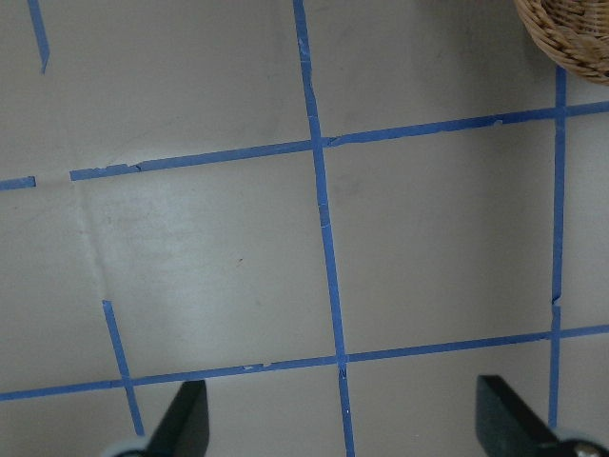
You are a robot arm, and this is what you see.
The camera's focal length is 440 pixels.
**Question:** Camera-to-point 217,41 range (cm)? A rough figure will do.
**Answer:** 41

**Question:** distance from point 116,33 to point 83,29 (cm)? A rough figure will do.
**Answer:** 3

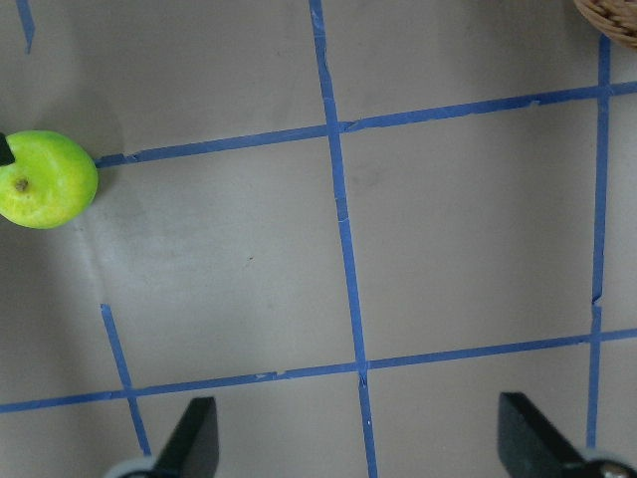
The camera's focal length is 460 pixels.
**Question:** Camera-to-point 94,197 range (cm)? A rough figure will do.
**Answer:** 40

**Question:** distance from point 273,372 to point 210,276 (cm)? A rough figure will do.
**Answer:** 12

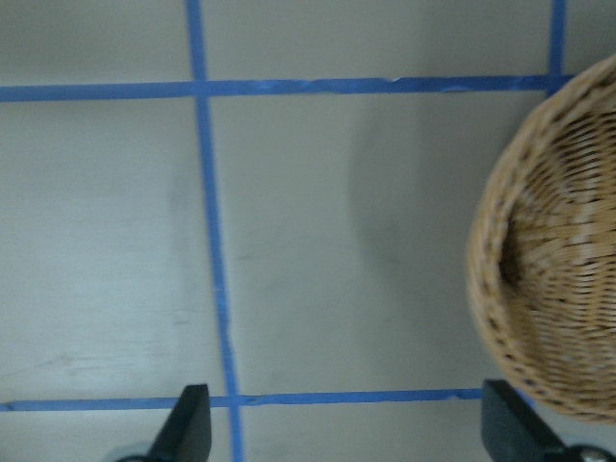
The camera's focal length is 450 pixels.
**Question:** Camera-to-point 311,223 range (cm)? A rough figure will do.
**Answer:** 32

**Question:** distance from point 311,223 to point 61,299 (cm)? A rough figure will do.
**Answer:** 19

